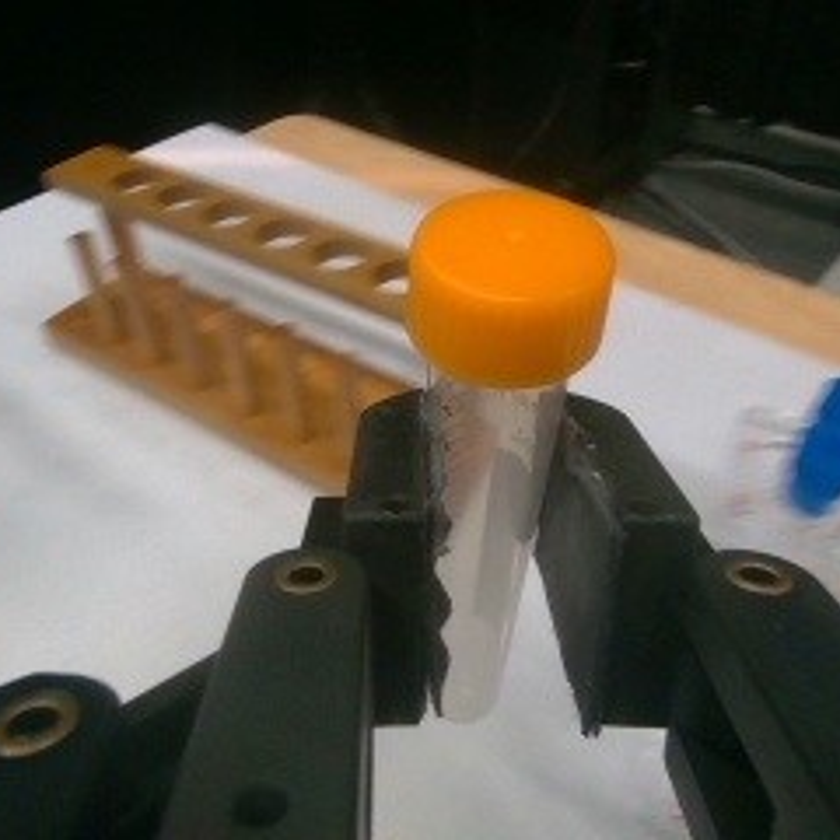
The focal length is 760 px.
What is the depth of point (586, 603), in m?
0.081
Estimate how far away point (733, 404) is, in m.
0.362
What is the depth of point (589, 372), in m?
0.381
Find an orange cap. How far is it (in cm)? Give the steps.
Location: (509, 292)
Opposite edges: (412, 282), (611, 296)
Span in the image = sqrt((611 - 412)^2 + (296 - 282)^2) = 199 px
Physical span: about 1.7 cm
Distance = focal length * physical span / span in the image = 760 * 1.7 / 199 = 6.5 cm
